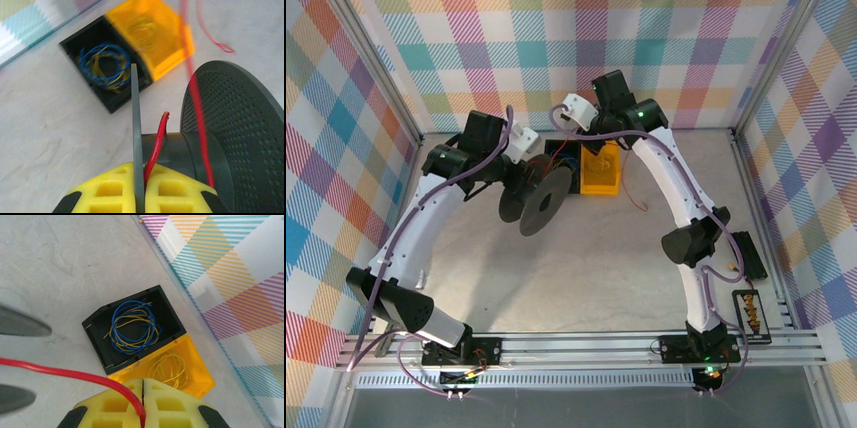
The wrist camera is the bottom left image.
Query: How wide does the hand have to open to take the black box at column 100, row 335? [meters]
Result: 0.118 meters.
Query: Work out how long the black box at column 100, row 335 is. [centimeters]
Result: 18.1 centimeters.
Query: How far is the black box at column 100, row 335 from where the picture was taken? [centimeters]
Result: 38.4 centimeters.
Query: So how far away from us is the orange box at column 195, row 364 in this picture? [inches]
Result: 14.5 inches.
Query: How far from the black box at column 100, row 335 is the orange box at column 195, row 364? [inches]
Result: 8.5 inches.
